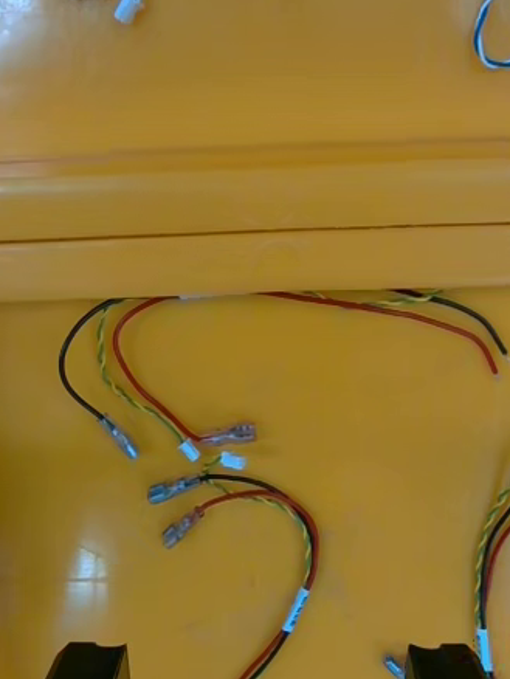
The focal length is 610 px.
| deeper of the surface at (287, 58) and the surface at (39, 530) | the surface at (39, 530) |
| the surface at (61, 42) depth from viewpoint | 20 centimeters |
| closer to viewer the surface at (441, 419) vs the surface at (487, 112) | the surface at (487, 112) |
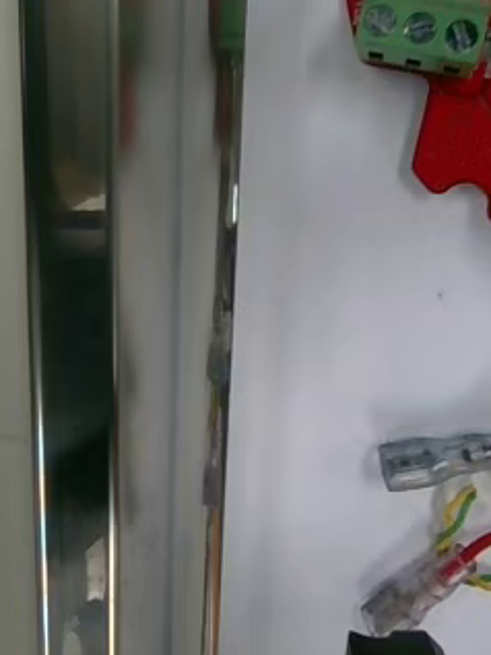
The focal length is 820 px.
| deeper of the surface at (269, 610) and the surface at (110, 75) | the surface at (269, 610) |
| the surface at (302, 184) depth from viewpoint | 12 centimeters |
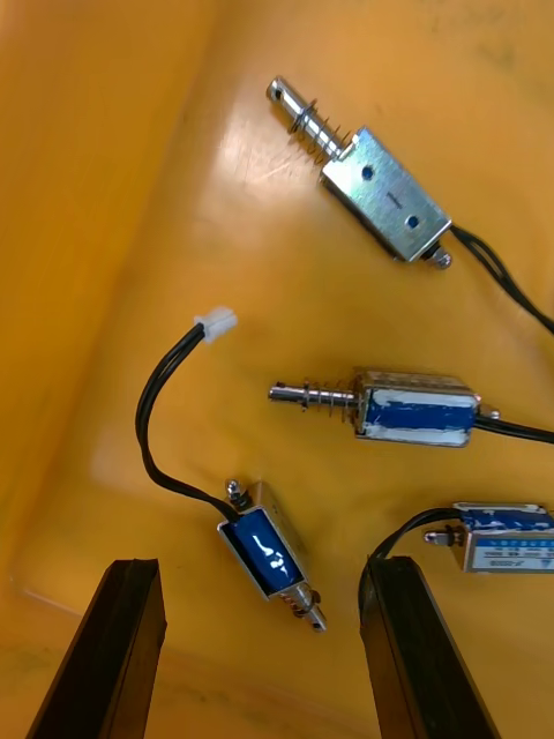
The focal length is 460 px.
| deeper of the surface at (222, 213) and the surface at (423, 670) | the surface at (222, 213) |
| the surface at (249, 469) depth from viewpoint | 14 centimeters |
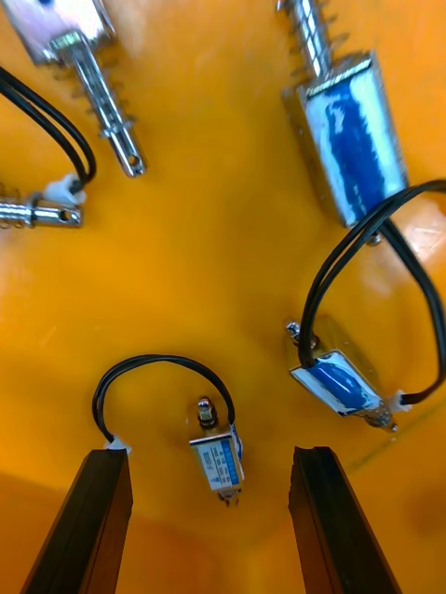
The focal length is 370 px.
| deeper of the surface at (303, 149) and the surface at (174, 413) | the surface at (174, 413) |
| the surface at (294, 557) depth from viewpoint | 16 centimeters |
